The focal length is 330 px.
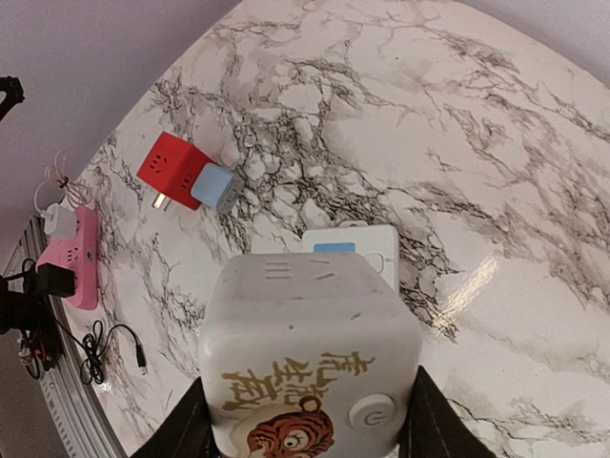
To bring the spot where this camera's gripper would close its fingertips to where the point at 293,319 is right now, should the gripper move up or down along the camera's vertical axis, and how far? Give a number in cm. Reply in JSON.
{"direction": "up", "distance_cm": 3.1}

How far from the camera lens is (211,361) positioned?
6.8 centimetres

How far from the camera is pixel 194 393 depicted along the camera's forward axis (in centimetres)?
7.4

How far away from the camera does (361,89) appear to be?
12.90 inches

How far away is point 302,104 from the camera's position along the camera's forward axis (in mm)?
350

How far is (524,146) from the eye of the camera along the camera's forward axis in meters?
0.25

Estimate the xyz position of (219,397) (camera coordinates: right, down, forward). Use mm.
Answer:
(-19, 41, 70)

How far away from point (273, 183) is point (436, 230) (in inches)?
6.51

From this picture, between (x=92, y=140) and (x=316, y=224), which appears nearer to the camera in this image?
(x=316, y=224)

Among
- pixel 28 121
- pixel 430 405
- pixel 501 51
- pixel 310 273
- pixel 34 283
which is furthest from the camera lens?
pixel 34 283

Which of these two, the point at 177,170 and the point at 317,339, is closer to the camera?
the point at 317,339

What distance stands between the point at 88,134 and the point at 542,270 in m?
0.68

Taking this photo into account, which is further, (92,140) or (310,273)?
(92,140)

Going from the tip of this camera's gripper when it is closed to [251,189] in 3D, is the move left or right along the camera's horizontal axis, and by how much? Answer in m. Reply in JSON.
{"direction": "left", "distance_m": 0.049}

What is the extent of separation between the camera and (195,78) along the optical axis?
437mm

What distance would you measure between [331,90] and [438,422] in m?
0.34

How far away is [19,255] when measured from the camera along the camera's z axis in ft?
1.73

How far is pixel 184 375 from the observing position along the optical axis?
0.31m

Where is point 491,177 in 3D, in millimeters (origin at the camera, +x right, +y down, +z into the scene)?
(171, -43, 255)

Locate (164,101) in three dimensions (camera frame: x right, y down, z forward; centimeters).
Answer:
(-20.2, -19.0, 44.9)

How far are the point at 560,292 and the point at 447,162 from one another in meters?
0.15

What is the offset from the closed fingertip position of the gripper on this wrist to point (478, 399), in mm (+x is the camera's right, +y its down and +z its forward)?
(144, 86, 117)

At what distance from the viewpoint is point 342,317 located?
0.07 meters

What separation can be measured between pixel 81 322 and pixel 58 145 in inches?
12.77

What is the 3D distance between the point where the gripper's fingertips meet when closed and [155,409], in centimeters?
31.0

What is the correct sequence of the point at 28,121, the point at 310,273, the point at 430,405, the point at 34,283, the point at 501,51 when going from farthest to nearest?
the point at 34,283 → the point at 28,121 → the point at 501,51 → the point at 310,273 → the point at 430,405

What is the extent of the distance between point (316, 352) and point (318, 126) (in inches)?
11.65
